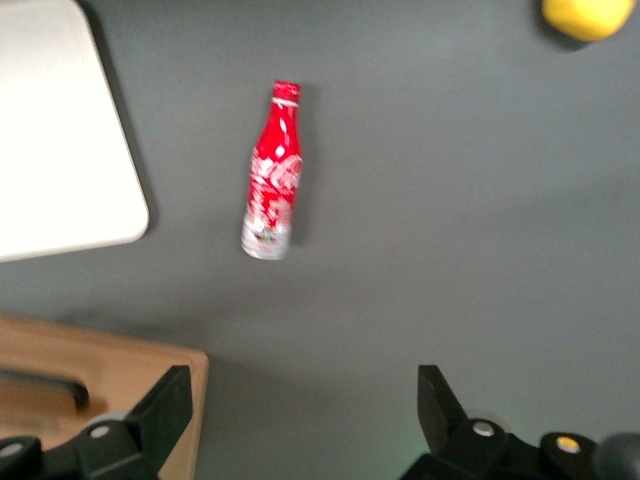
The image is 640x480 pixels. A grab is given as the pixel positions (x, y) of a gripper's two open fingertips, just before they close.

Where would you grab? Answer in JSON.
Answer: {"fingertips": [[245, 166], [308, 178]]}

